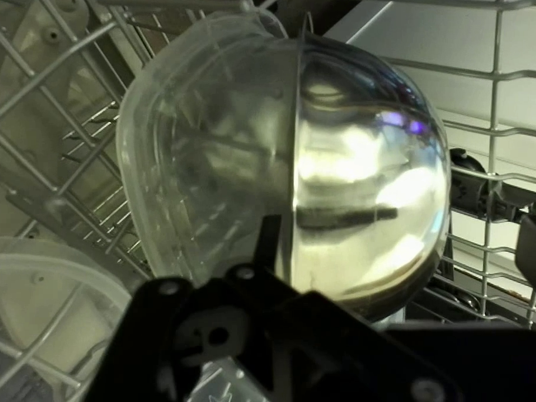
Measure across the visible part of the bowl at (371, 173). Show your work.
Physical span ≈ 15.4 cm
Edges: (117, 123), (449, 193)
Apparent span = √((449 − 117)² + (193 − 123)²) = 339 px
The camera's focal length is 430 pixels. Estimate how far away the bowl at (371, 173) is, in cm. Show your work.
Distance from the camera = focal length × physical span / apparent span = 430 × 15.4 / 339 = 19.5 cm
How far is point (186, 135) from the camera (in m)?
0.175
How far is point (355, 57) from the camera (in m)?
0.202
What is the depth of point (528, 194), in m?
0.293
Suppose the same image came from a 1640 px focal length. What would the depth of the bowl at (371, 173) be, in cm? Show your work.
Distance from the camera = focal length × physical span / apparent span = 1640 × 15.4 / 339 = 74.5 cm
